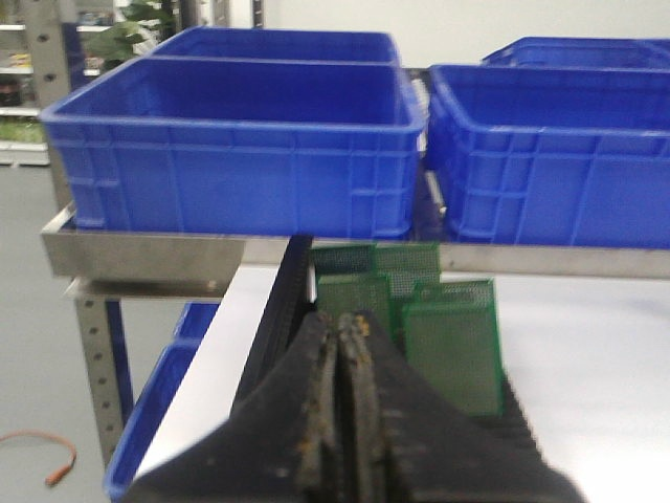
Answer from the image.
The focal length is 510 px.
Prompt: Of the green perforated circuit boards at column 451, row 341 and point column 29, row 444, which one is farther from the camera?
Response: point column 29, row 444

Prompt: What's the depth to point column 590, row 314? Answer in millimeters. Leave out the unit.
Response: 538

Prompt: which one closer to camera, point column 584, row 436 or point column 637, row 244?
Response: point column 584, row 436

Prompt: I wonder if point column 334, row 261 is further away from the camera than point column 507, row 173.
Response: No

